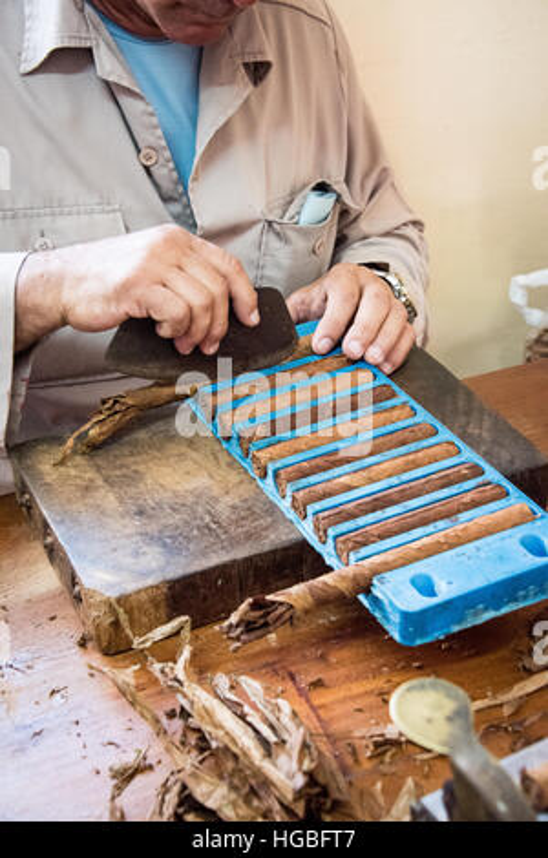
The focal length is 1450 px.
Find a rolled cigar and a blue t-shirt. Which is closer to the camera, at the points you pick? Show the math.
Rolled cigar: pixel (360, 577), depth ≈ 87.6 cm
Blue t-shirt: pixel (167, 88), depth ≈ 116.6 cm
Comparison: 87.6 < 116.6
Answer: rolled cigar
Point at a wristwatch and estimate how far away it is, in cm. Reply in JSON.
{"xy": [395, 287], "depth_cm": 119.4}
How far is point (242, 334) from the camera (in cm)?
105.6
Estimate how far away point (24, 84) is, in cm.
111.4
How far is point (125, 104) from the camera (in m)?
1.137
